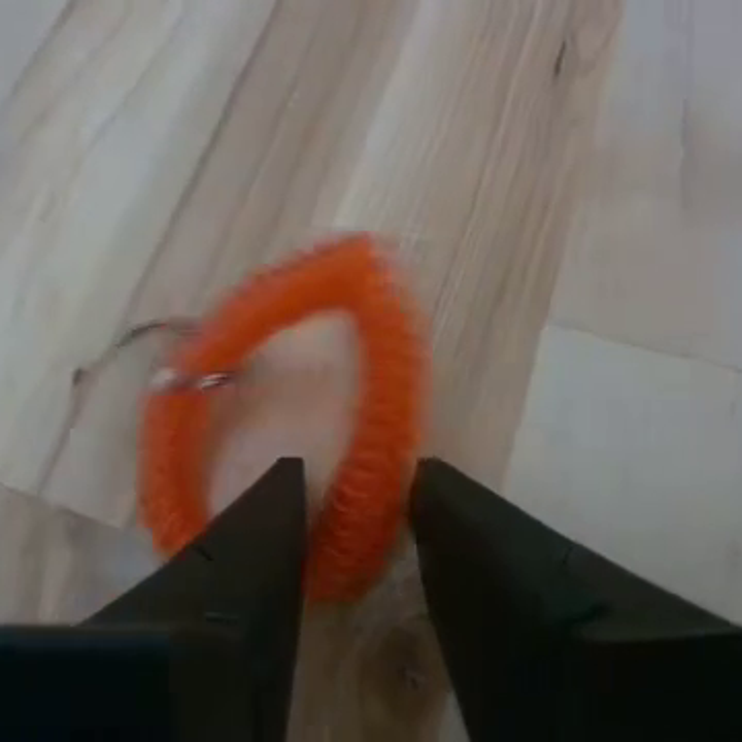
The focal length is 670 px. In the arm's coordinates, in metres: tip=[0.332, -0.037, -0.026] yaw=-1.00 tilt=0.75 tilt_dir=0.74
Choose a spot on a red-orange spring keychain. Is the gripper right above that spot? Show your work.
Red-orange spring keychain: at (301, 415)
Where the gripper would land: (367, 493)
Gap right in the image ≈ -0.008 m
Gap up in the image ≈ 0.009 m
Image right, in the arm's axes = (cos(yaw), sin(yaw)) = (cos(-1.00), sin(-1.00)) = (0.540, -0.841)
Image up, in the arm's axes = (-sin(yaw), cos(yaw)) = (0.841, 0.540)
Move = gap right × image right + gap up × image up = -0.008 × (0.540, -0.841) + 0.009 × (0.841, 0.540) = (0.003, 0.012) m
Target = tip + move = (0.332, -0.037) + (0.003, 0.012) = (0.335, -0.025) m
Distance to move = √(0.003² + 0.012²) = 0.012 m
Lined up (within 0.02 m)? 0.012 < 0.02, so yes
